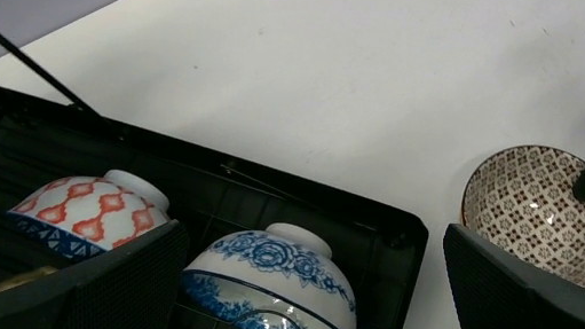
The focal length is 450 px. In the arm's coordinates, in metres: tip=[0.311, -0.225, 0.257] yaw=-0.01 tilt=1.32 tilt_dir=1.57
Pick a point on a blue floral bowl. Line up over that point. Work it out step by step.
Blue floral bowl: at (270, 281)
Spot straight below the gripper: (328, 293)
Offset right in the image ≈ -0.029 m
Offset up in the image ≈ 0.003 m
Image right, in the arm's axes = (cos(yaw), sin(yaw)) = (cos(-0.01), sin(-0.01)) = (1.000, -0.010)
Image up, in the arm's axes = (-sin(yaw), cos(yaw)) = (0.010, 1.000)
Move = offset right × image right + offset up × image up = -0.029 × (1.000, -0.010) + 0.003 × (0.010, 1.000) = (-0.029, 0.003) m
Goal = tip + move = (0.311, -0.225) + (-0.029, 0.003) = (0.282, -0.222) m
Length of the move = √((-0.029)² + 0.003²) = 0.029 m
Already lined up (within 0.02 m)? 0.029 ≥ 0.02, so no
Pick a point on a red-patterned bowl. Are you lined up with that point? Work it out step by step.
Red-patterned bowl: at (82, 216)
Spot straight below the gripper: (328, 293)
Offset right in the image ≈ -0.142 m
Offset up in the image ≈ 0.040 m
Image right, in the arm's axes = (cos(yaw), sin(yaw)) = (cos(-0.01), sin(-0.01)) = (1.000, -0.010)
Image up, in the arm's axes = (-sin(yaw), cos(yaw)) = (0.010, 1.000)
Move = offset right × image right + offset up × image up = -0.142 × (1.000, -0.010) + 0.040 × (0.010, 1.000) = (-0.142, 0.041) m
Goal = tip + move = (0.311, -0.225) + (-0.142, 0.041) = (0.169, -0.184) m
Length of the move = √((-0.142)² + 0.041²) = 0.148 m
Lined up (within 0.02 m)? 0.148 ≥ 0.02, so no
